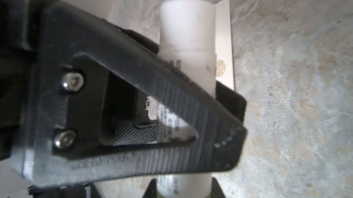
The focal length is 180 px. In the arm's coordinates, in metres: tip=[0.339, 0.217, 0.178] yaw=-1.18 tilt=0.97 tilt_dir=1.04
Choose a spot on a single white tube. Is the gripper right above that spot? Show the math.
Single white tube: pixel (186, 27)
Spot straight below the gripper: (266, 158)
Error right in the picture: about 0.032 m (measured parallel to the ground, though from here the point appears left of the landing spot)
Error up in the picture: about 0.062 m
Picture right, in the arm's axes = (cos(yaw), sin(yaw)) = (cos(-1.18), sin(-1.18)) = (0.381, -0.925)
Picture up, in the arm's axes = (-sin(yaw), cos(yaw)) = (0.925, 0.381)
Move = error right * picture right + error up * picture up = 0.032 * (0.381, -0.925) + 0.062 * (0.925, 0.381) = (0.070, -0.006) m
New position = tip + move = (0.339, 0.217) + (0.070, -0.006) = (0.409, 0.211) m
Distance to move = sqrt(0.070^2 + (-0.006)^2) = 0.070 m
Lined up (within 0.02 m)? 0.070 >= 0.02, so no
